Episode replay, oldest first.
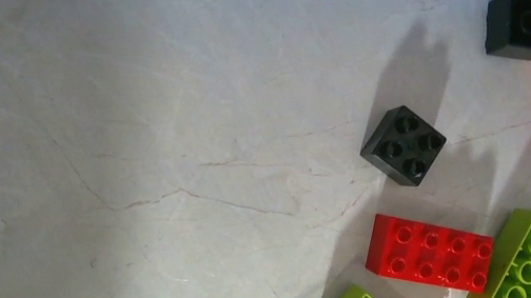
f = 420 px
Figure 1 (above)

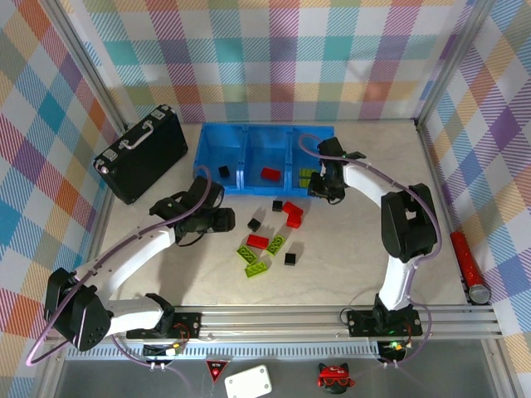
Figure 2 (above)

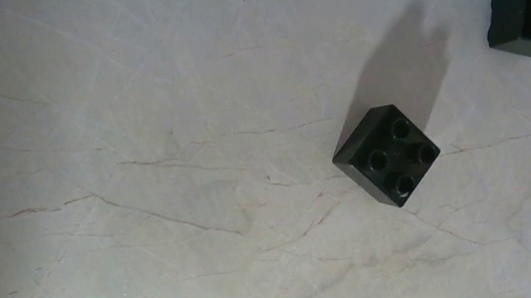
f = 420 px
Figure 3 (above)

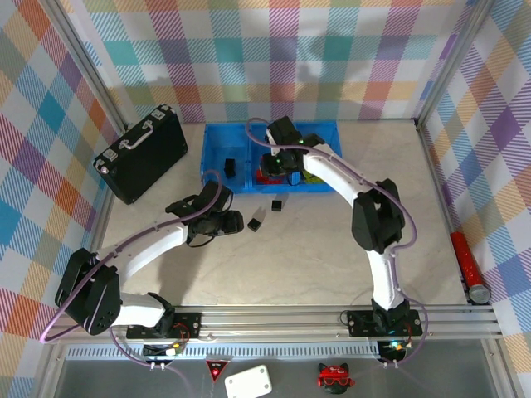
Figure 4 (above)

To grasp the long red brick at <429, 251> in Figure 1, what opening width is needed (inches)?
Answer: 1.2
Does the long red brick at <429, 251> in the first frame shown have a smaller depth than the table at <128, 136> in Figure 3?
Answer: No.
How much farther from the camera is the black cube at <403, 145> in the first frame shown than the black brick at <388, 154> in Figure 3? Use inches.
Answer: 1.7
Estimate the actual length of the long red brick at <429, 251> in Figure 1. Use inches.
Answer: 2.6
